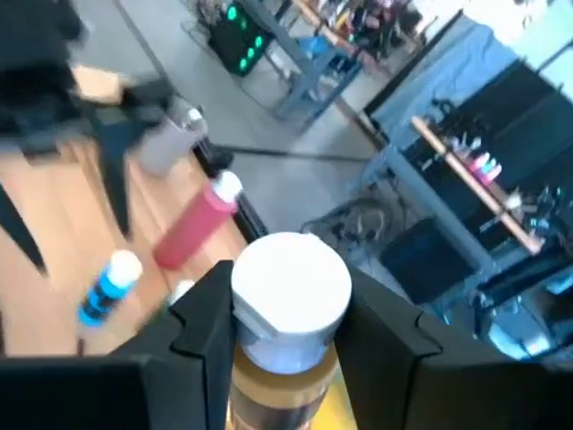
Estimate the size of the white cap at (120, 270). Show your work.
Real span ≈ 3.3 cm
Edge pixels: (110, 281), (136, 256)
Apparent span = √((136 - 110)² + (281 - 256)²) = 36 px
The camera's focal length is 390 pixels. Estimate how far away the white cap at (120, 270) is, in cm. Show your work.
Depth = focal length × real span / apparent span = 390 × 3.3 / 36 = 35.8 cm
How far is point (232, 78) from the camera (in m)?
3.517
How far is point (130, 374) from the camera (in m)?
0.035
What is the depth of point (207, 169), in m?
0.733
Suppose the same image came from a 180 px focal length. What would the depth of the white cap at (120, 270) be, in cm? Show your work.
Depth = focal length × real span / apparent span = 180 × 3.3 / 36 = 16.5 cm
